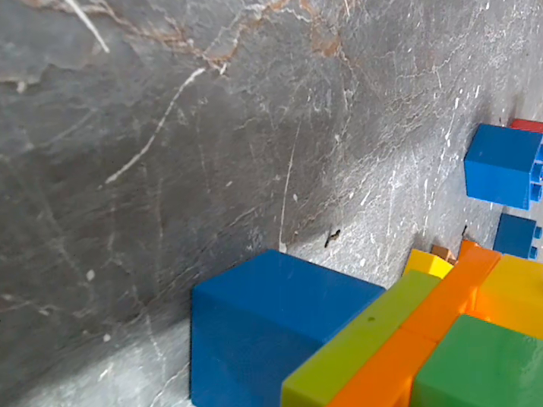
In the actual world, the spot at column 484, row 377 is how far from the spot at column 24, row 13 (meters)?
0.097 metres.
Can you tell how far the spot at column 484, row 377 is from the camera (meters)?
0.091 metres.
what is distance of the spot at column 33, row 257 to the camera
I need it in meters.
0.092 metres.
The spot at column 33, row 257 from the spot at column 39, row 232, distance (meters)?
0.004 metres.
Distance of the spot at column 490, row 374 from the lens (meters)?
0.092 metres.
